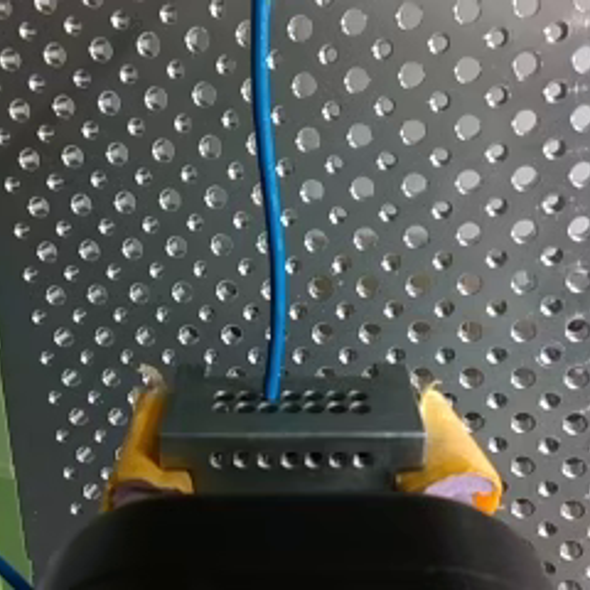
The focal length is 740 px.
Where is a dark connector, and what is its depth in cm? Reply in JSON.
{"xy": [293, 411], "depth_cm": 12.0}
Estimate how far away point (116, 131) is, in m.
0.302
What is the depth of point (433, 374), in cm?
30.7
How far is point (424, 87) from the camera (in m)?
0.273
